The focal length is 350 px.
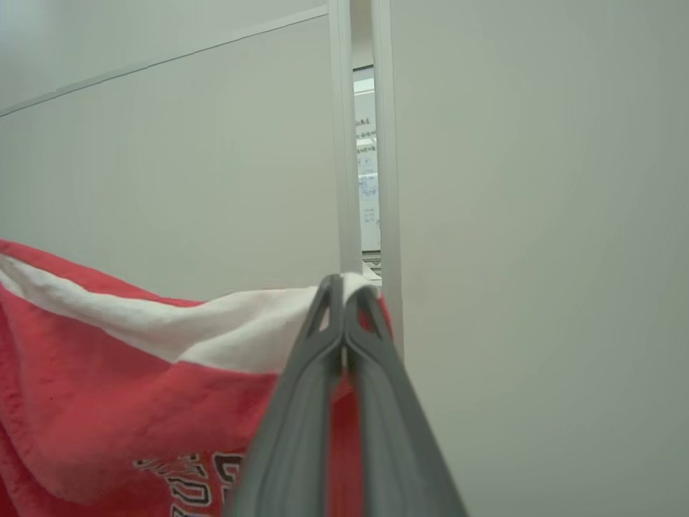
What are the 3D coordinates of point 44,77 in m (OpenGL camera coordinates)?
(-0.737, 0.444, -0.806)

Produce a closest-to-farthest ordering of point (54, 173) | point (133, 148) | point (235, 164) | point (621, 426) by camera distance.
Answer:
point (621, 426) < point (235, 164) < point (133, 148) < point (54, 173)

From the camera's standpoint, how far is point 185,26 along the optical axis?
69.2cm

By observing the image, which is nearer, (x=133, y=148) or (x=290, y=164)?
(x=290, y=164)

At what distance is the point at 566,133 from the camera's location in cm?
52.1

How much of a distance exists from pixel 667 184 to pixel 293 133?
574mm

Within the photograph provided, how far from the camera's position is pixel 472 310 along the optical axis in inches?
21.96

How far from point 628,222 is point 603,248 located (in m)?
0.048

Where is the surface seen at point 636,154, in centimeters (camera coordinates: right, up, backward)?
(40.9, 14.5, -49.7)

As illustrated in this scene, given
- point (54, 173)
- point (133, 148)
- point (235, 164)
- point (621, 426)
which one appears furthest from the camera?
point (54, 173)

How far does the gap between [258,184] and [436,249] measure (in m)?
0.344

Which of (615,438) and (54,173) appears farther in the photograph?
(54,173)

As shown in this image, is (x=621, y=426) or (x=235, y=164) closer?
(x=621, y=426)

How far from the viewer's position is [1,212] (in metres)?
0.851

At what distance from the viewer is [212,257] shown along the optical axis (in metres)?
0.689

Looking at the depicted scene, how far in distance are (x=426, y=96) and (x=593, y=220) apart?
0.313 meters

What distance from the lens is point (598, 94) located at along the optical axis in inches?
20.02

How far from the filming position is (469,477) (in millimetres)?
552

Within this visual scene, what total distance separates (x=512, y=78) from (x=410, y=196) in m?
0.232

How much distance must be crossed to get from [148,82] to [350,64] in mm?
440

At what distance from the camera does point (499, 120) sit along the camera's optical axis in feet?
1.792

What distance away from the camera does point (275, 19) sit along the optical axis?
63.9 cm

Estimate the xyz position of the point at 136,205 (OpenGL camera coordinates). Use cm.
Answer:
(-44.7, 11.3, -73.4)
